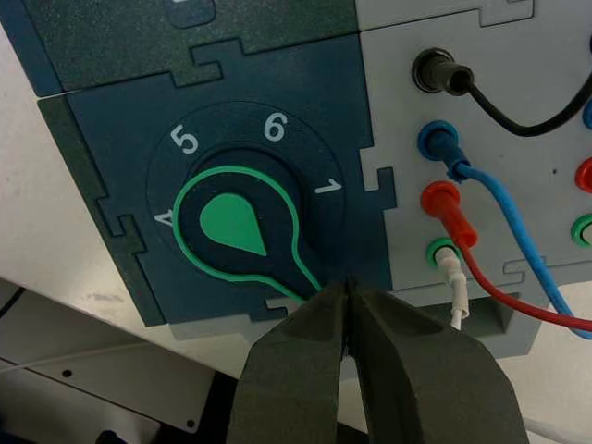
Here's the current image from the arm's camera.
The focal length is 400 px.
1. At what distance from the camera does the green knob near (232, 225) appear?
12.8 cm
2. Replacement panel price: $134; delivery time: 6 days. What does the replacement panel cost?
$134
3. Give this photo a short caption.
Gripper reaching toward a dial panel
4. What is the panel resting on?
It is resting on a pale, smooth surface.
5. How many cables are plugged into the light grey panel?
Four cables
